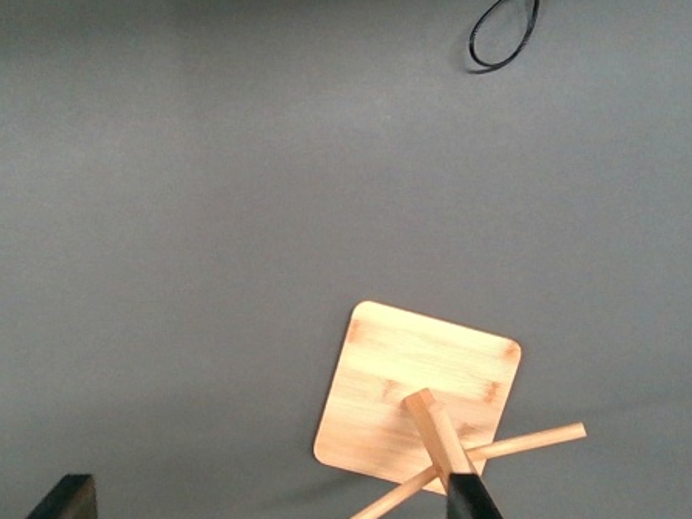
viewer distance to point (590, 399) (inches) = 23.0
viewer distance to point (440, 289) (inches) = 22.2
depth at point (425, 51) (inches) = 21.4
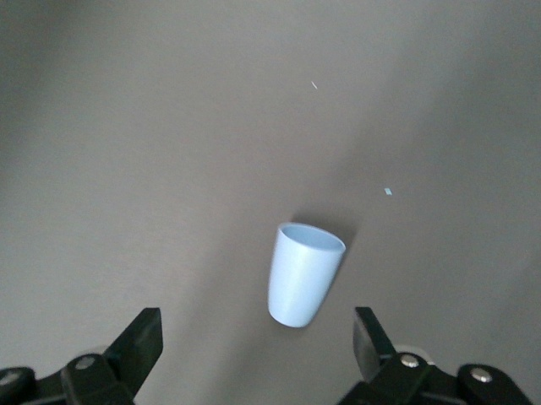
viewer distance to point (303, 328) (inches) = 17.3
viewer distance to point (278, 365) (inches) = 17.6
depth at point (27, 35) (inches) = 15.7
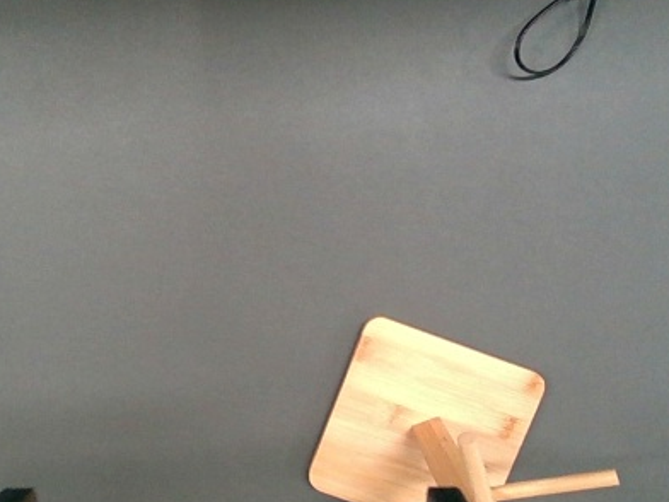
viewer distance to point (209, 217) (inches) = 21.8
viewer distance to point (596, 398) (inches) = 23.2
depth at point (294, 36) (inches) = 21.6
